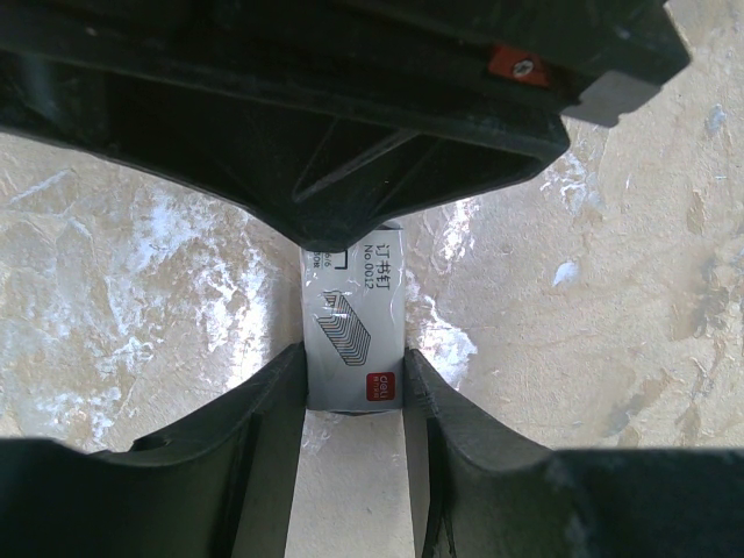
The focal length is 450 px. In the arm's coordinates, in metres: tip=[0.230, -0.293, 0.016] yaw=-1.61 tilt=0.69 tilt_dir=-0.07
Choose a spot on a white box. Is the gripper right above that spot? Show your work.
White box: pixel (355, 337)
Where the gripper would land: (354, 357)
Offset right in the picture ≈ 0.001 m
Offset up in the picture ≈ 0.010 m
Picture right, in the arm's axes = (cos(yaw), sin(yaw)) = (cos(-1.61), sin(-1.61)) = (-0.039, -0.999)
Picture up, in the arm's axes = (-sin(yaw), cos(yaw)) = (0.999, -0.039)
Move = offset right × picture right + offset up × picture up = 0.001 × (-0.039, -0.999) + 0.010 × (0.999, -0.039) = (0.010, -0.001) m
Target = tip + move = (0.230, -0.293) + (0.010, -0.001) = (0.240, -0.294) m
Length of the move = √(0.010² + (-0.001)²) = 0.010 m
Lined up (within 0.02 m)? 0.010 < 0.02, so yes
